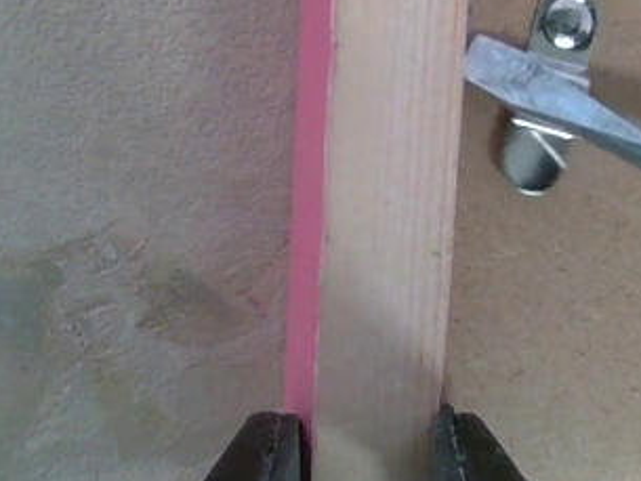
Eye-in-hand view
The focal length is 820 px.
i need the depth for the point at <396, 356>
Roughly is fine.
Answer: ~88 millimetres
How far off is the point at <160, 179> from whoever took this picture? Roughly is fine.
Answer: ~99 millimetres
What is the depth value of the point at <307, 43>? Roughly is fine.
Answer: ~91 millimetres
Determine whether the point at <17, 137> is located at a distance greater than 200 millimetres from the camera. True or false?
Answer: false
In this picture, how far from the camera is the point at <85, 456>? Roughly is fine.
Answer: ~105 millimetres
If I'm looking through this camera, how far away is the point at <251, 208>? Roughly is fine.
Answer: ~102 millimetres
